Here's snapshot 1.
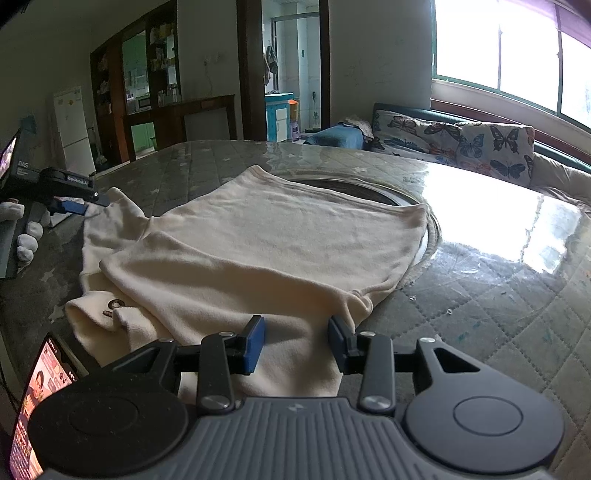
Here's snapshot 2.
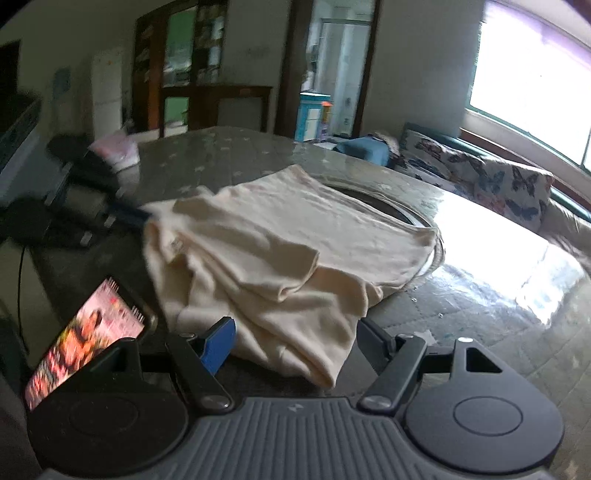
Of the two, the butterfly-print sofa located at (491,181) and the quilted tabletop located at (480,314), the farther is the butterfly-print sofa.
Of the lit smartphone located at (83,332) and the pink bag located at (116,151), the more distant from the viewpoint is the pink bag.
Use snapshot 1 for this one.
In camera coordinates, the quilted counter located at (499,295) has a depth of 19.9 cm.
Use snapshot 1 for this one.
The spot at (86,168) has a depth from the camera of 307.7 cm.
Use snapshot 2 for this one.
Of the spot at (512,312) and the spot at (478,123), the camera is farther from the spot at (478,123).
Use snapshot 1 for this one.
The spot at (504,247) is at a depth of 26.2 cm.
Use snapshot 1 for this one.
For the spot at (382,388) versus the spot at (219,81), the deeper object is the spot at (219,81).
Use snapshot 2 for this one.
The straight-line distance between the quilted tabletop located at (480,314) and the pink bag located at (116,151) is 64.0 cm.
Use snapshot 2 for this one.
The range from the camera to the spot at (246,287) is 21.8 cm.
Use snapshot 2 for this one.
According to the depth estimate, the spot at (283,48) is 199.0 cm from the camera.
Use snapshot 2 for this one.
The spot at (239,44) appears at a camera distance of 216.5 cm.
